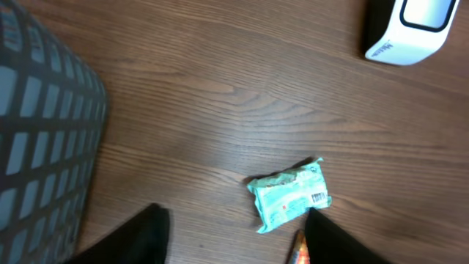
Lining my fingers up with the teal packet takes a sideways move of 3.1 inches right.
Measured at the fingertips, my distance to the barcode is 11.5 inches.
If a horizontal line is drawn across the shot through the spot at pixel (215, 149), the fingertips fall below it.
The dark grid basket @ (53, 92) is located 6.4 inches from the end effector's fingertips.
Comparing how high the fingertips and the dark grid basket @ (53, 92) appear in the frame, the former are lower.
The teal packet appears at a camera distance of 13.4 inches.
